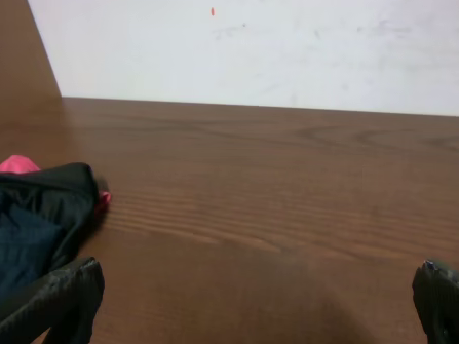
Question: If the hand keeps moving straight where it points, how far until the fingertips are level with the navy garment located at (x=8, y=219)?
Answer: 19.2cm

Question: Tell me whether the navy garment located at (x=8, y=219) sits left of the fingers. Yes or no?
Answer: yes

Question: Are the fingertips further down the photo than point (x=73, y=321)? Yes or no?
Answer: no

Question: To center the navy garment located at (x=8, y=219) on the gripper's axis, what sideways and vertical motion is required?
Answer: 24.6cm left and 12.2cm down

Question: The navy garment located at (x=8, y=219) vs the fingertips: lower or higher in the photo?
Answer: higher

